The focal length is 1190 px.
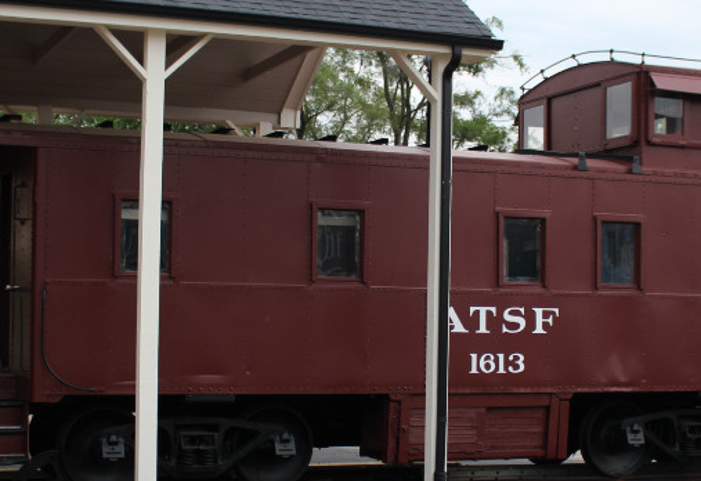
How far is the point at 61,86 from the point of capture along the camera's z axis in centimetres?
1258

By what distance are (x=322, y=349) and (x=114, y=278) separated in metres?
1.96

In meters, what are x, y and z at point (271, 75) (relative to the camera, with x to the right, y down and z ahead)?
(-0.82, -1.71, 12.45)

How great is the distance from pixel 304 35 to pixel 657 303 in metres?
4.78

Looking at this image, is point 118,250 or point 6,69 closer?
point 118,250

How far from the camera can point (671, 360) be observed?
1185cm

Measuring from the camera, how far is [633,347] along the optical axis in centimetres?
1171

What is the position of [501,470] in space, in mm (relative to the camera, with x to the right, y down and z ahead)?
(1637, 2497, 12709)

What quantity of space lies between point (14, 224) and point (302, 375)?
2954mm

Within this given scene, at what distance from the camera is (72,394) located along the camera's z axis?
10.0 metres

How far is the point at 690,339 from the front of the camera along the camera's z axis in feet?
39.2

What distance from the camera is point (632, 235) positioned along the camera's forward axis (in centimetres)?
1185

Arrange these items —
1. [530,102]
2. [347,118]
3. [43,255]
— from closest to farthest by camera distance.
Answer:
[43,255] < [530,102] < [347,118]

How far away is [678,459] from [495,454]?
92.4 inches

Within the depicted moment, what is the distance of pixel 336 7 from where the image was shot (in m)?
9.58

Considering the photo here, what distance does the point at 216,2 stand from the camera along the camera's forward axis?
30.1 ft

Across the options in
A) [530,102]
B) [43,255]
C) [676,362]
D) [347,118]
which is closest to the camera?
[43,255]

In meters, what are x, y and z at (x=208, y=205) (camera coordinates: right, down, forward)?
(-1.25, -0.31, 10.51)

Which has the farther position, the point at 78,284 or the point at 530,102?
the point at 530,102

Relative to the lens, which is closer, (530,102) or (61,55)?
(61,55)

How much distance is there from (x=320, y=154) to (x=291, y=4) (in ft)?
5.70

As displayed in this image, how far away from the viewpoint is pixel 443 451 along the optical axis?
31.6ft

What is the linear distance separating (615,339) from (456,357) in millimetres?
1755
